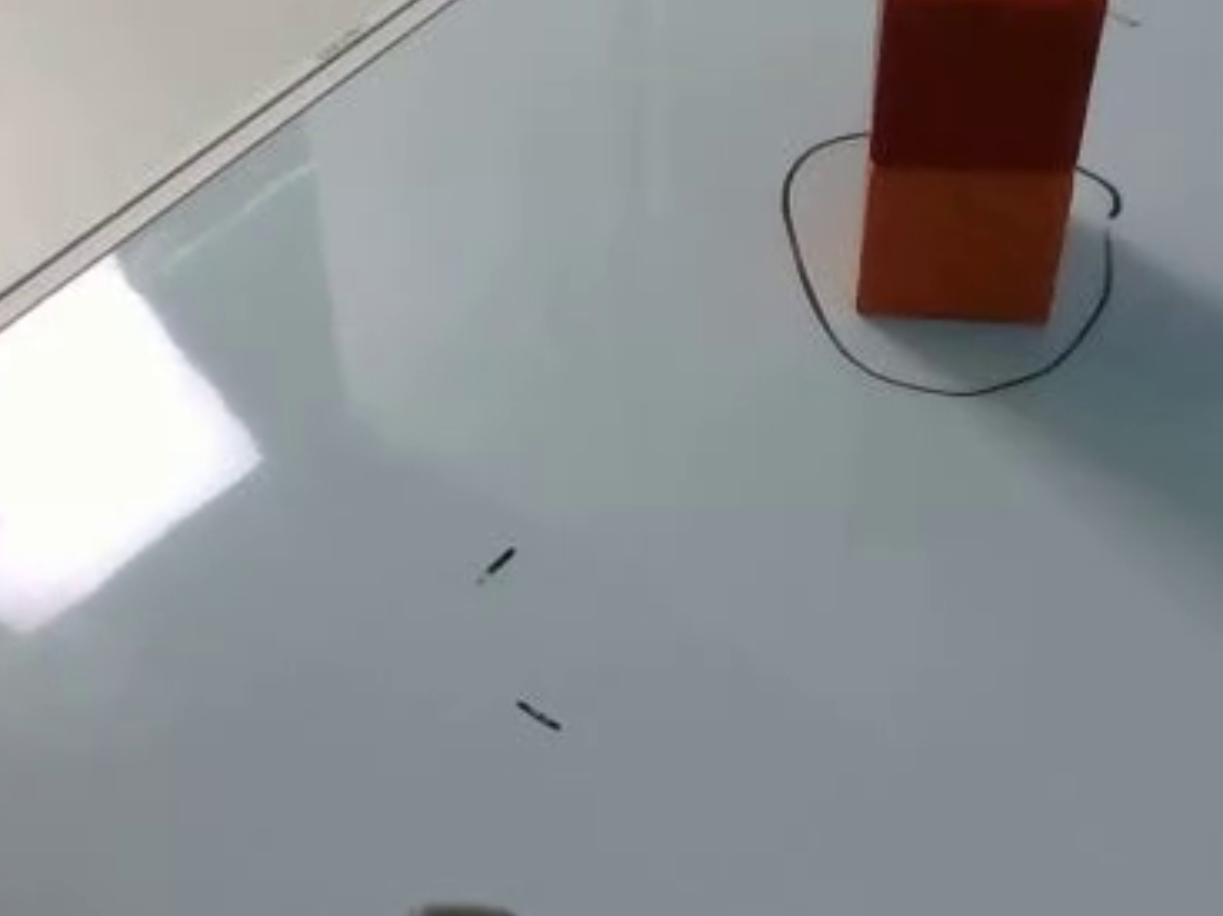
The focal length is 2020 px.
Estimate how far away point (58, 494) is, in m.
0.524
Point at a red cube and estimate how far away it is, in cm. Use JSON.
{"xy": [991, 18], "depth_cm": 46.1}
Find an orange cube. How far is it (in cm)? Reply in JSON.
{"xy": [964, 238], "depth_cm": 50.8}
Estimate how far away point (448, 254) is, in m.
0.571
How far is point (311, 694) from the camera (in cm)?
47.3
